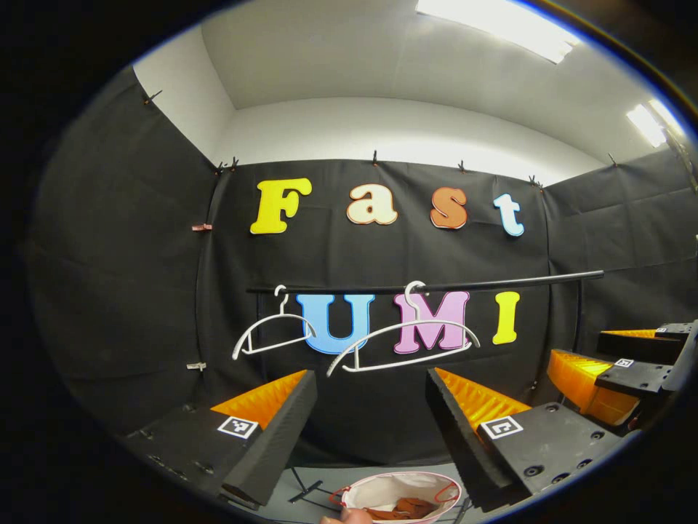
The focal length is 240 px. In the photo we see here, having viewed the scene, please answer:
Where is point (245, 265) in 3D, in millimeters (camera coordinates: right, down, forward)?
(-483, 16, 1006)

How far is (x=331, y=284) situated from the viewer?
0.987 meters

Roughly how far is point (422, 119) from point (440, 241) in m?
1.567

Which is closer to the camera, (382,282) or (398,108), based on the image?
(382,282)

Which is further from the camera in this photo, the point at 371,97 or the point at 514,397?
the point at 371,97

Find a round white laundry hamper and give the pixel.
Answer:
(408, 482)

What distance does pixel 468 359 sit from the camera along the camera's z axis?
0.864 m

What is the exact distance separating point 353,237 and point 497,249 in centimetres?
70.3

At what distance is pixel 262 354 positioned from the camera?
0.922 m

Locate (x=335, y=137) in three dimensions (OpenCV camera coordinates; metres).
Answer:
(-0.139, -1.196, 1.707)

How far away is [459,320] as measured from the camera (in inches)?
35.44

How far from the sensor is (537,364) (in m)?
0.835

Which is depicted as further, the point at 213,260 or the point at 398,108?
the point at 398,108

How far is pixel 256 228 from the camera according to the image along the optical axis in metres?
1.038

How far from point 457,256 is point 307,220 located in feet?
2.367

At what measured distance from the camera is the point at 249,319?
3.128 ft

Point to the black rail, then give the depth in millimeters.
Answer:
[430,287], 444 millimeters

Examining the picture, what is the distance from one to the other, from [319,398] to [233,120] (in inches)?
111.37

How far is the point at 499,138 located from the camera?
62.55 inches
